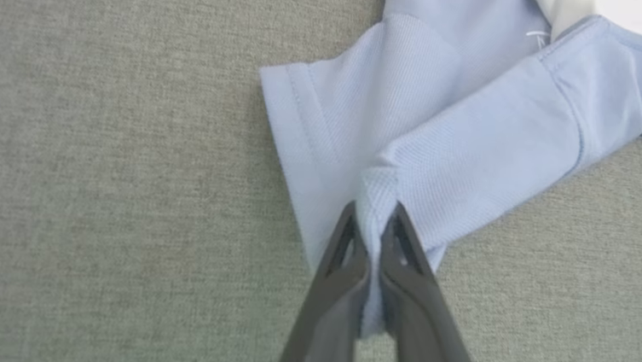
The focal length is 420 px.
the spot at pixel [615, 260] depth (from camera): 0.190 metres
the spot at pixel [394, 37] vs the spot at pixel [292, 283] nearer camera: the spot at pixel [292, 283]
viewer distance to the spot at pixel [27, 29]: 0.158 metres
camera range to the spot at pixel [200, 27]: 0.174 metres
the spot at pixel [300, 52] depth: 0.182 metres
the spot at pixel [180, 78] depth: 0.165 metres
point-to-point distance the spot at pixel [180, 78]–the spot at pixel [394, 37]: 0.089 metres
